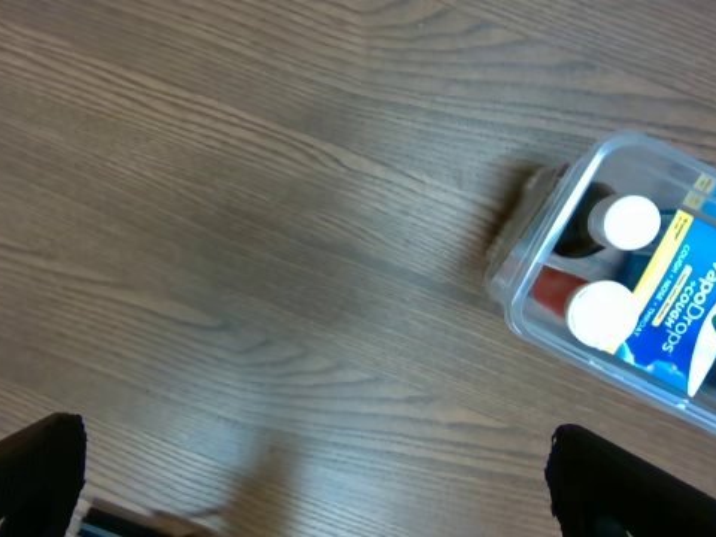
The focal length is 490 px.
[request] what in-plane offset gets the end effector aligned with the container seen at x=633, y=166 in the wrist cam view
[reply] 194 millimetres right and 0 millimetres up
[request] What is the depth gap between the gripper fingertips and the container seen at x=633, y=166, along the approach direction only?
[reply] About 220 millimetres
